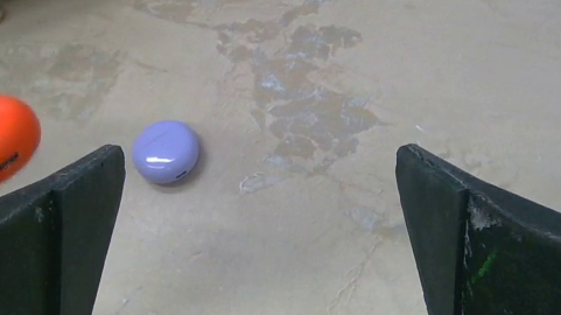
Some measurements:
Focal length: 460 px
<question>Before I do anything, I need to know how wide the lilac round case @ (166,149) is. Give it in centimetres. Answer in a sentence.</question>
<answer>Edge to edge, the lilac round case @ (166,149) spans 4.9 cm.</answer>
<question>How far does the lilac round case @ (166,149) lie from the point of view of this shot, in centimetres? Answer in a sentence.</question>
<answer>The camera sees the lilac round case @ (166,149) at a depth of 33.4 cm.</answer>
